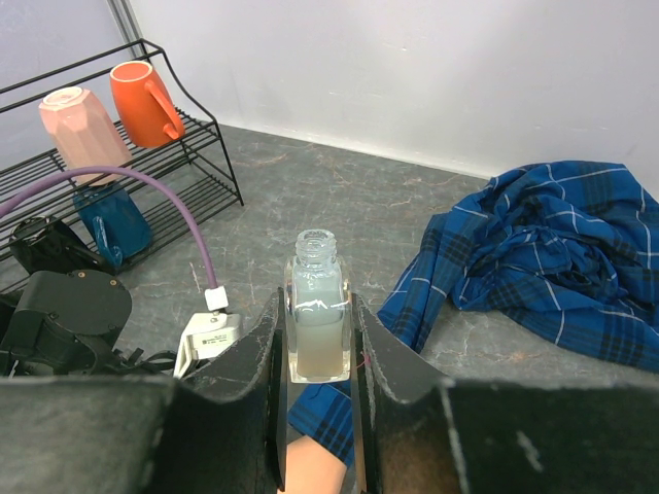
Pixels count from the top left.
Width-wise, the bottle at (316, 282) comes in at 21 millimeters.
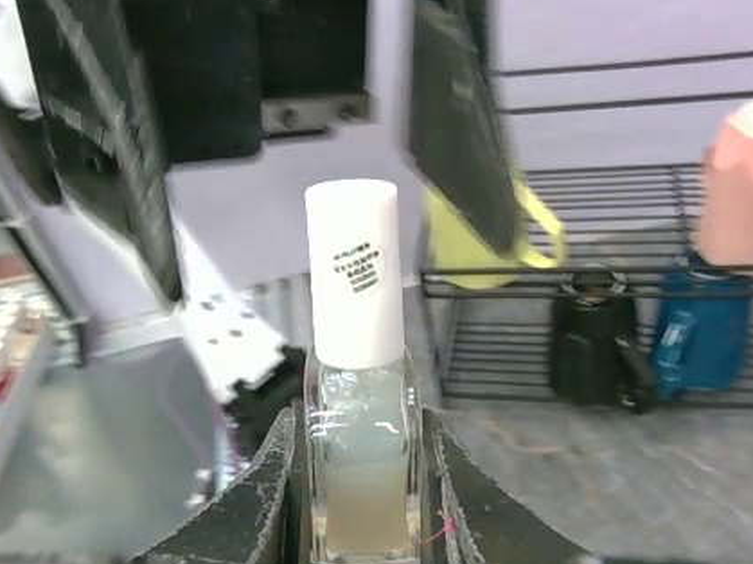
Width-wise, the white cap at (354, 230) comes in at 15 millimeters.
